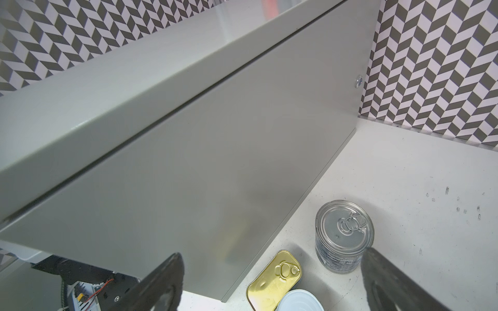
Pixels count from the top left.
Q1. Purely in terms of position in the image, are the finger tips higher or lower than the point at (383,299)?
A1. In the image, the finger tips appear higher than the point at (383,299).

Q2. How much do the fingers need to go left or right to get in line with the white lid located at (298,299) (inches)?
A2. That's 1.8 inches to the right.

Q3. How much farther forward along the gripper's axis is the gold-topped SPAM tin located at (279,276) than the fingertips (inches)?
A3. Approx. 4.9 inches.

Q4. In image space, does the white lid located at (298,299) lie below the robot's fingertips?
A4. Yes.

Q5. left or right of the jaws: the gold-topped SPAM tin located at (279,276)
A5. Going by the photo, right.

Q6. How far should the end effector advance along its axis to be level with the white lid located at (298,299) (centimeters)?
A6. Something like 8.9 centimeters.

